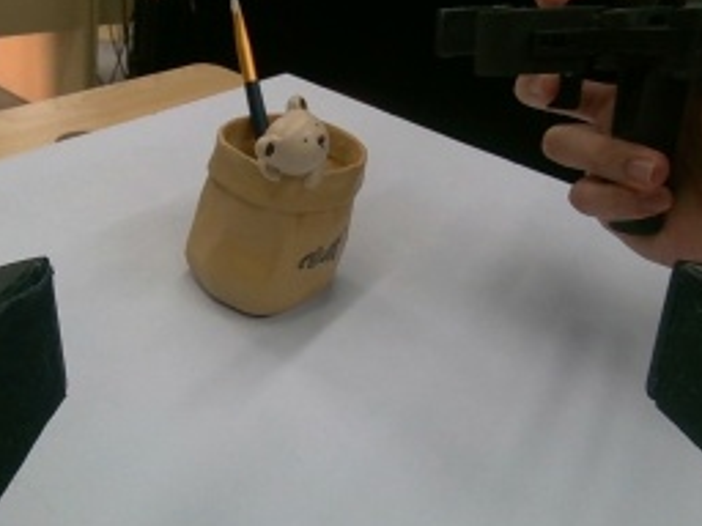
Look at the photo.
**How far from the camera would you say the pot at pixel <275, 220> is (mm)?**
263 millimeters

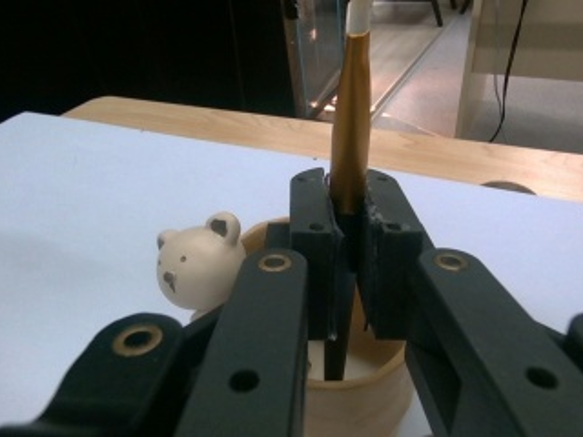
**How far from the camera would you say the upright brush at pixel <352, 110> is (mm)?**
90 millimeters

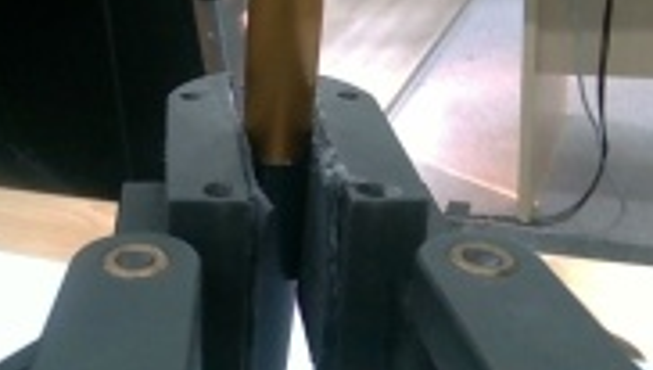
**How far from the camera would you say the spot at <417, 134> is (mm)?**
2072 millimeters

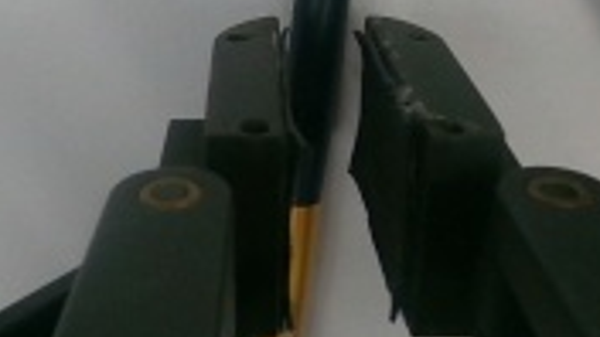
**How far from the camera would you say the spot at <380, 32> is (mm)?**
95 millimeters

